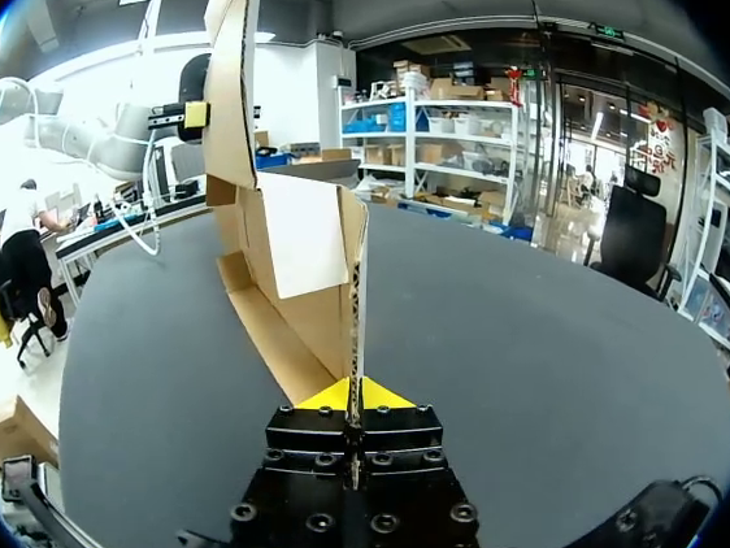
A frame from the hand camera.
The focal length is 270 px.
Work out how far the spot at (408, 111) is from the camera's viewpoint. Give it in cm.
256
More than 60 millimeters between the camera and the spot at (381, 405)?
yep
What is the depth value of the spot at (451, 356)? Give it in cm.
21
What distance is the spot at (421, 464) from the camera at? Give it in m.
0.06
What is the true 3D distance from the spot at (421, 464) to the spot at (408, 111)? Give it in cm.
313
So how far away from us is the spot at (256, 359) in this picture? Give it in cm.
20
